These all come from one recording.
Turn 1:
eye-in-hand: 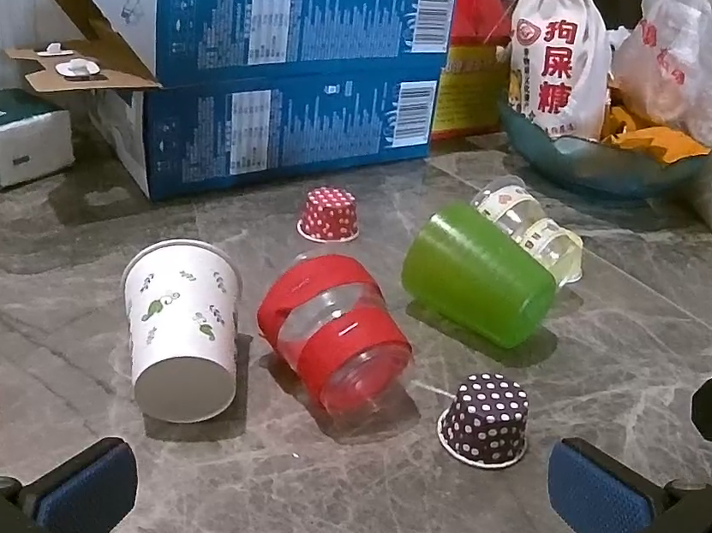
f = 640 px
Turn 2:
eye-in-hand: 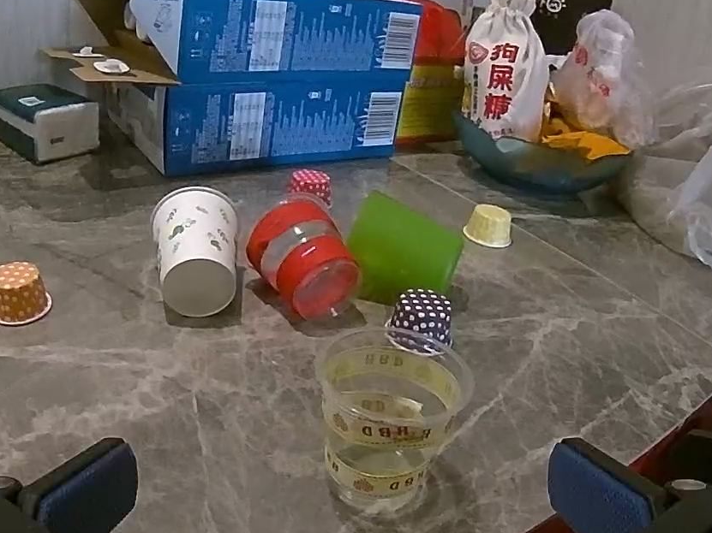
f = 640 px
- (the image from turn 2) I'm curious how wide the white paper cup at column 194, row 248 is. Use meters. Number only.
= 0.058
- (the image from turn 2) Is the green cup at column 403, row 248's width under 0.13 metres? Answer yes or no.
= Yes.
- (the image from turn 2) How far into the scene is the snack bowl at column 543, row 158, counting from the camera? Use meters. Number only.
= 0.714
